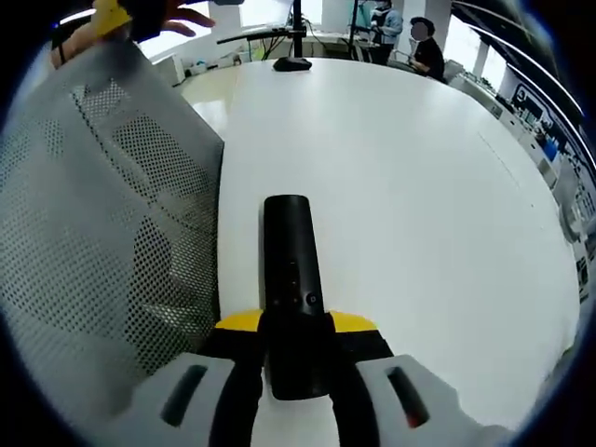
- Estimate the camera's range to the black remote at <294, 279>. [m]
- 0.125 m.
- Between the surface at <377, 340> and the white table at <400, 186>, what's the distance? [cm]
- 16.5 cm.
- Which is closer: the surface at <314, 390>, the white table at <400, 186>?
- The surface at <314, 390>.
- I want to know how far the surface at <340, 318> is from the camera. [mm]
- 99 mm.
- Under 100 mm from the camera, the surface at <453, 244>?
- Nope.
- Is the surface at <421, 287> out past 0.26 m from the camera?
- Nope.
